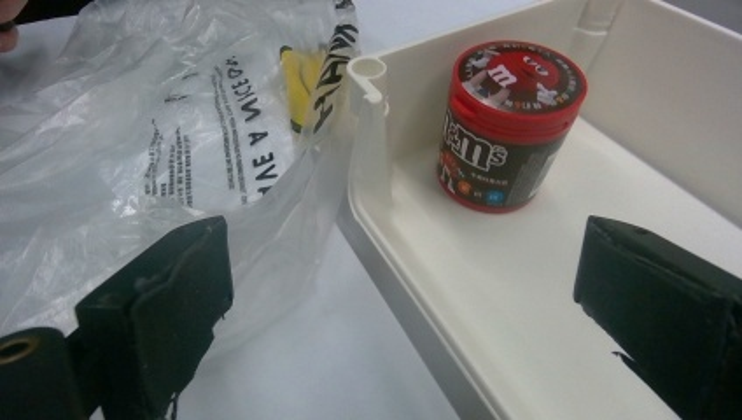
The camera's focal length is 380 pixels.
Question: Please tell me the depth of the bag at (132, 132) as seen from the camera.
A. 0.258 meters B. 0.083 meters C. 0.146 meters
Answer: A. 0.258 meters

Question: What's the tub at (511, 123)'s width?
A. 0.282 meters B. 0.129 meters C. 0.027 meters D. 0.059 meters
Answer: D. 0.059 meters

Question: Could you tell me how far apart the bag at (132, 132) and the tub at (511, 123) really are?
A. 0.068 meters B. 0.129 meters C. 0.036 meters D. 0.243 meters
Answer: D. 0.243 meters

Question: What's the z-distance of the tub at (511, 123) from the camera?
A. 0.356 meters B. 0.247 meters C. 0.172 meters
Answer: C. 0.172 meters

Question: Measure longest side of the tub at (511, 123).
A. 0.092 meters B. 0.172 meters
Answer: A. 0.092 meters

